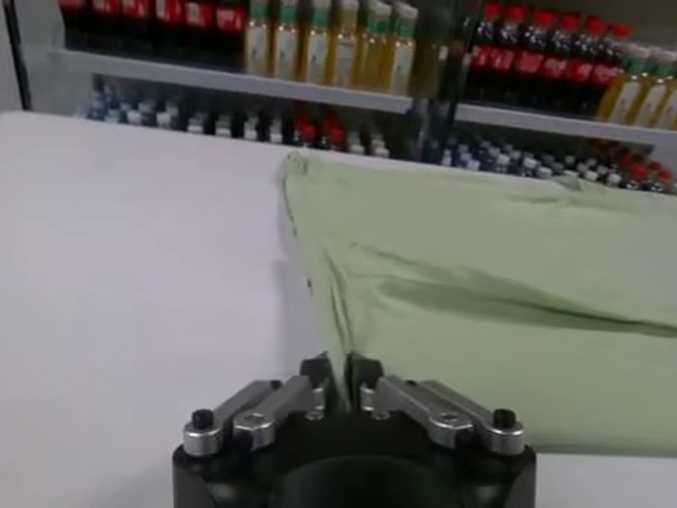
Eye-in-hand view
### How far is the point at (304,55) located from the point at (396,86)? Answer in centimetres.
24.9 cm

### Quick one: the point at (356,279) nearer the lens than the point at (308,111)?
yes

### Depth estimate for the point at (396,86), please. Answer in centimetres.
119.2 cm

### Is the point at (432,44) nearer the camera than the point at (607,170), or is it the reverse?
the point at (432,44)

